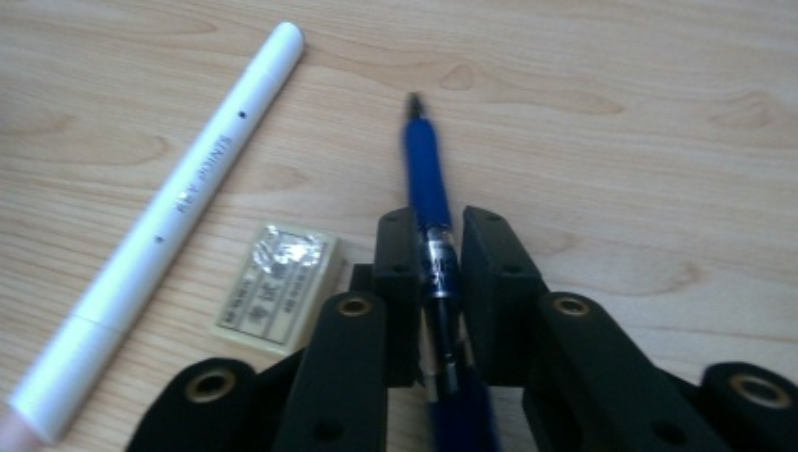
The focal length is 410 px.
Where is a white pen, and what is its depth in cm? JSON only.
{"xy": [47, 398], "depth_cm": 9.0}
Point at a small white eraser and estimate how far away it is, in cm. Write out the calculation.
Location: (283, 285)
Edges: (254, 344), (309, 231)
Apparent span = sqrt((309 - 254)^2 + (344 - 231)^2) = 126 px
Real span ≈ 3.0 cm
Distance = focal length * real span / apparent span = 410 * 3.0 / 126 = 9.8 cm
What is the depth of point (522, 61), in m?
0.15
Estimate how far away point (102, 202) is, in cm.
12.8
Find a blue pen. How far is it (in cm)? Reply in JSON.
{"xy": [462, 411], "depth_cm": 7.6}
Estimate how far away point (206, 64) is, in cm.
15.9
